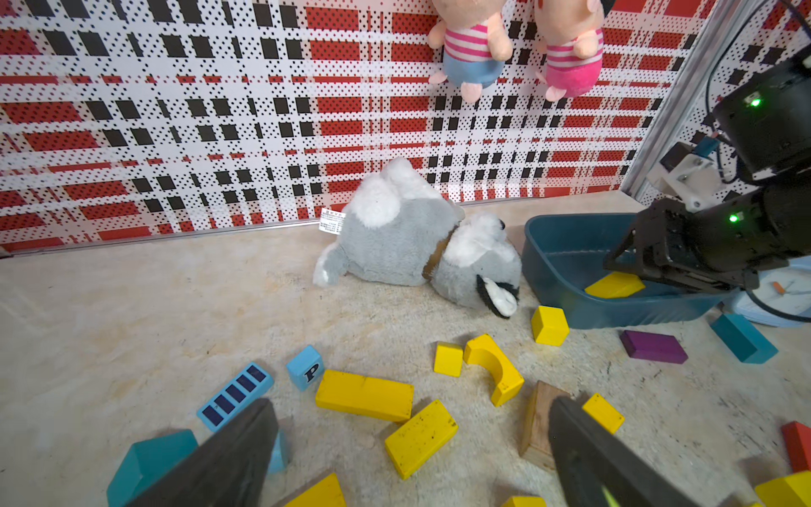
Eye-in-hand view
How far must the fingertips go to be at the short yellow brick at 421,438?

0.184 meters

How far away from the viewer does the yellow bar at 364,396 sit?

0.271 meters

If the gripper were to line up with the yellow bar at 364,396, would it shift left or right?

left

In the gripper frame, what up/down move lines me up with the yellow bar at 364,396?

0.150 meters down

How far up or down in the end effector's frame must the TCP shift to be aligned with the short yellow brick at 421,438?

0.160 meters down

